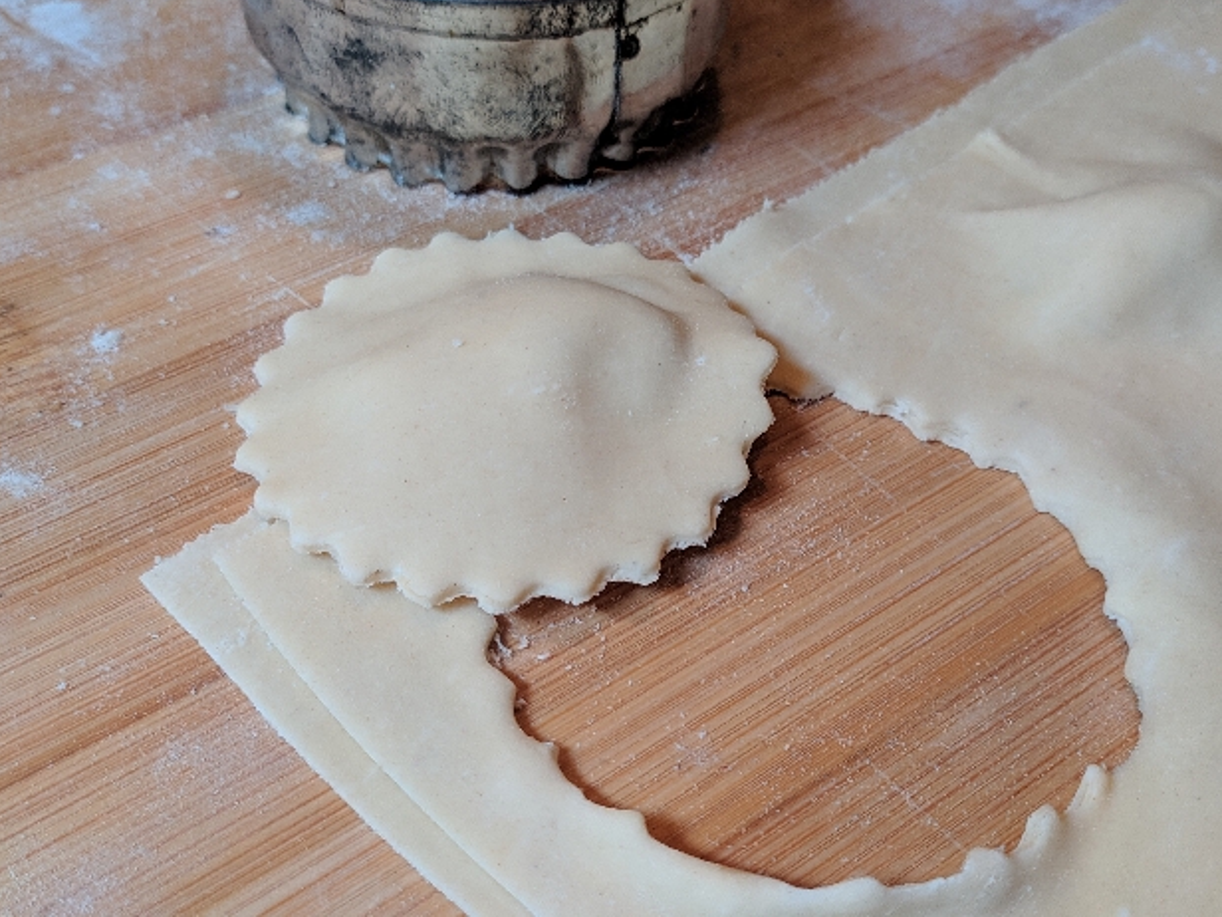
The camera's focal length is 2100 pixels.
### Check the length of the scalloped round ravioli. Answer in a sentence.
The longest side of the scalloped round ravioli is approximately 7.3 centimetres.

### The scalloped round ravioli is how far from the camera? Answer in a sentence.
The distance from the camera to the scalloped round ravioli is 28.6 centimetres.

